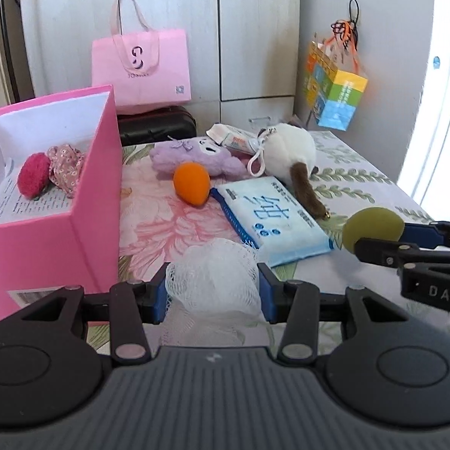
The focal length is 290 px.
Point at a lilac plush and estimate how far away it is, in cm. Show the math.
Position in the image: (203, 150)
Endpoints: (150, 153), (236, 158)
Size in the image = sqrt((236 - 150)^2 + (158 - 153)^2) = 86 px
Actual size: about 10.4 cm
Distance from the camera = focal length * actual size / size in the image = 290 * 10.4 / 86 = 35.1 cm
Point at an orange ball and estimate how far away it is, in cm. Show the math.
Position in the image: (190, 178)
Endpoints: (186, 202), (197, 163)
Size in the image = sqrt((197 - 186)^2 + (202 - 163)^2) = 41 px
Actual size: about 4.5 cm
Distance from the camera = focal length * actual size / size in the image = 290 * 4.5 / 41 = 31.8 cm
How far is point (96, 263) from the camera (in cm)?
16.8
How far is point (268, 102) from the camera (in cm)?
114.8
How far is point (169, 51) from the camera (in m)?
0.814
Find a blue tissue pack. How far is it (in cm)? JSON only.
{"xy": [269, 219], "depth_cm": 26.3}
